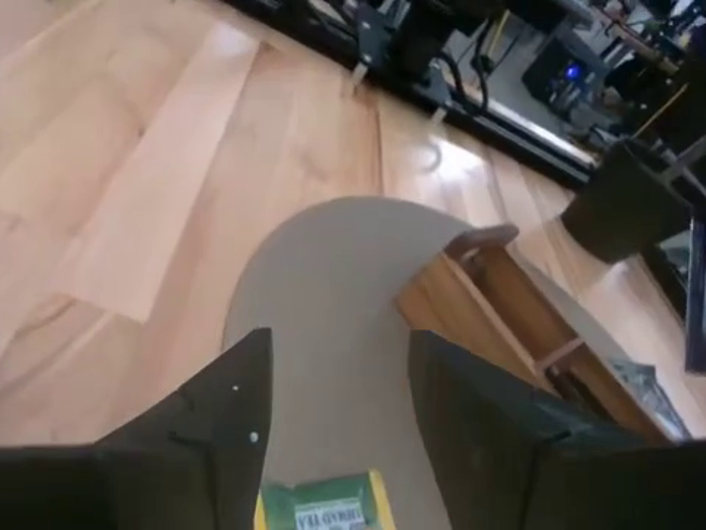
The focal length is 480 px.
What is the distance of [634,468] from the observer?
49mm

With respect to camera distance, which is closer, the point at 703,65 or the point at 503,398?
the point at 503,398

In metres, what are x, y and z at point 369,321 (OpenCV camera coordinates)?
(0.009, 0.034, 0.291)

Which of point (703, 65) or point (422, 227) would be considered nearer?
point (703, 65)

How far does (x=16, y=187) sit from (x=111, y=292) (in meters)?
0.07

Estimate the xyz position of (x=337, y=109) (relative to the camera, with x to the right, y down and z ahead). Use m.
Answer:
(-0.016, -0.149, 0.462)

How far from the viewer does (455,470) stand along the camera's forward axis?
0.285ft

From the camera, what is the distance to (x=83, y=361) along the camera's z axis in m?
0.18

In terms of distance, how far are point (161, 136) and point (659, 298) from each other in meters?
0.55

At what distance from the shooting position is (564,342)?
0.31 m

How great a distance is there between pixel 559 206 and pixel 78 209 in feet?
1.75

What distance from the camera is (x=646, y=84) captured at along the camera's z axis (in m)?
4.23

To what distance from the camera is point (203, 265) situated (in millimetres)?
251

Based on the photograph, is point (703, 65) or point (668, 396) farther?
point (668, 396)

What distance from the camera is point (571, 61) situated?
174.37 inches

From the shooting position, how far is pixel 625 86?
174.02 inches

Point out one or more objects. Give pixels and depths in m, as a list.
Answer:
- yellow-green packet (321, 505): 0.193 m

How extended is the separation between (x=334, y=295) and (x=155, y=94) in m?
0.19
